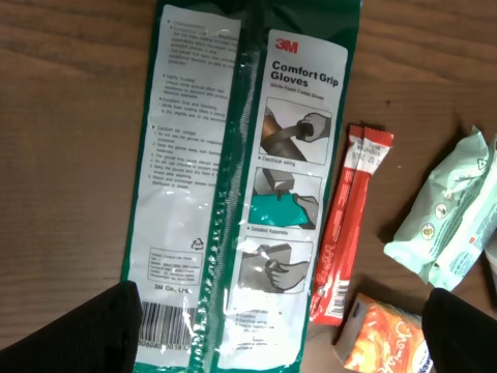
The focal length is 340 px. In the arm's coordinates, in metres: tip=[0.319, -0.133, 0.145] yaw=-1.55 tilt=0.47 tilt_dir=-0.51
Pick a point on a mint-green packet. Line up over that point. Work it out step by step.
Mint-green packet: pixel (472, 185)
Where the gripper would land: (234, 225)
Offset right in the image ≈ 0.181 m
Offset up in the image ≈ 0.026 m
Image right, in the arm's axes = (cos(yaw), sin(yaw)) = (cos(-1.55), sin(-1.55)) = (0.021, -1.000)
Image up, in the arm's axes = (-sin(yaw), cos(yaw)) = (1.000, 0.021)
Move = offset right * image right + offset up * image up = 0.181 * (0.021, -1.000) + 0.026 * (1.000, 0.021) = (0.030, -0.180) m
New position = tip + move = (0.319, -0.133) + (0.030, -0.180) = (0.349, -0.313) m
Distance to move = sqrt(0.030^2 + (-0.180)^2) = 0.182 m
Lined up to begin with (within 0.02 m)? 0.182 >= 0.02, so no
